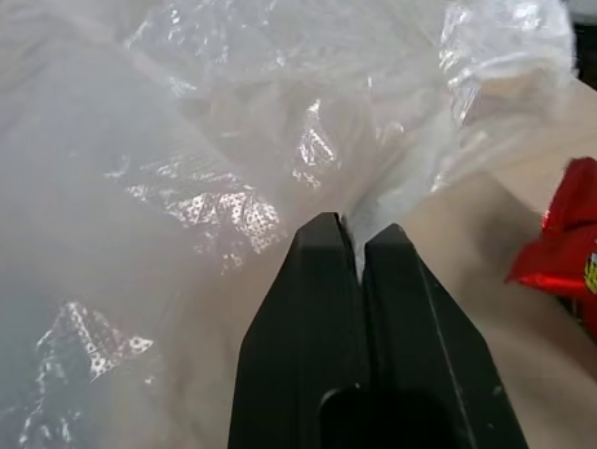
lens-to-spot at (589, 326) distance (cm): 29.1
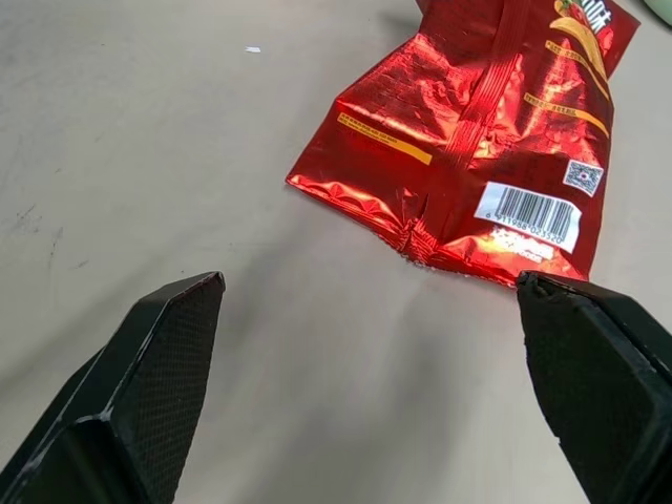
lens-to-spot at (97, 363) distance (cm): 6.3
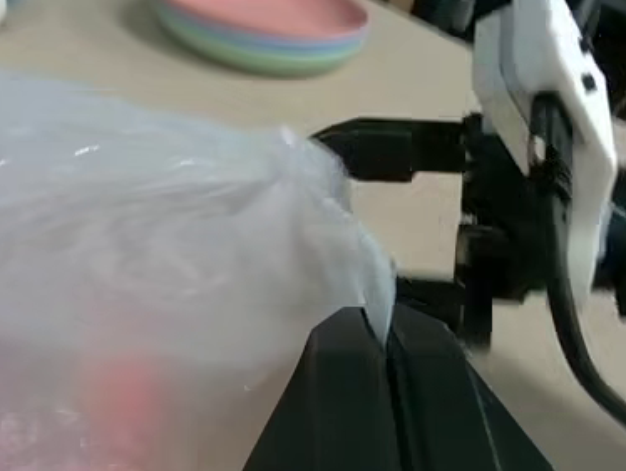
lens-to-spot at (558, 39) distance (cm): 16.6
